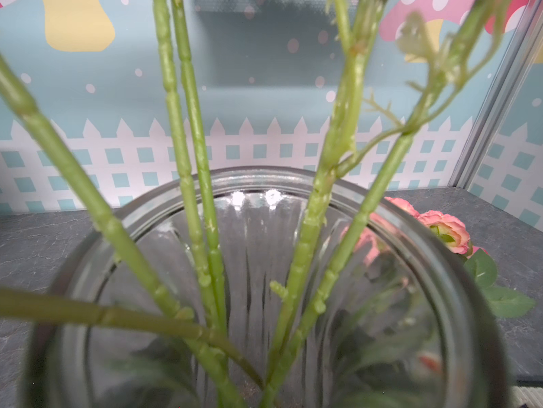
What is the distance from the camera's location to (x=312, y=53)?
44.0cm

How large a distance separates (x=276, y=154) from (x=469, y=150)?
503 millimetres

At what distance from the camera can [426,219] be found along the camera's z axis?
35.5cm

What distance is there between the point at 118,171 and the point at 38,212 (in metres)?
0.201

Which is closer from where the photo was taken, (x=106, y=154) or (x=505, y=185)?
(x=106, y=154)

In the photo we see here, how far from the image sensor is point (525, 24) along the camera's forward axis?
0.491 m

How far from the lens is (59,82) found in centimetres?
37.1

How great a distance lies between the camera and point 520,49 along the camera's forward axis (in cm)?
50.3

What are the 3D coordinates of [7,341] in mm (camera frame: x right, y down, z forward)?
(-288, 140, 232)

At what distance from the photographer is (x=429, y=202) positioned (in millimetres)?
542

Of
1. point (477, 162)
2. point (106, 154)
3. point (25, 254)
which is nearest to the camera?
point (25, 254)

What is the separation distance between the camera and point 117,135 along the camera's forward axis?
429 mm

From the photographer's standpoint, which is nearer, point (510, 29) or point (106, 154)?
point (106, 154)

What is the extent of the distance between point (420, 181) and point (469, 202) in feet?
0.378

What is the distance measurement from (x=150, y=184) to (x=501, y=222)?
73.4 centimetres

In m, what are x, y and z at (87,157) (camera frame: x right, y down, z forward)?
(-0.373, -0.088, 0.435)

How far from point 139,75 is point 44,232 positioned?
310 millimetres

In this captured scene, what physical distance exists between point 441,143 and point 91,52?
77.5 centimetres

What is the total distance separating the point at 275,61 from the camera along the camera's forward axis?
16.99 inches

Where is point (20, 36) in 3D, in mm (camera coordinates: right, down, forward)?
(-404, -252, 334)

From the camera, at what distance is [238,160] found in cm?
50.4

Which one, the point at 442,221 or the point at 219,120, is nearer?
the point at 442,221

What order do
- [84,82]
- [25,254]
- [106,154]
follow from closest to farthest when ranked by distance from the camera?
[25,254], [84,82], [106,154]
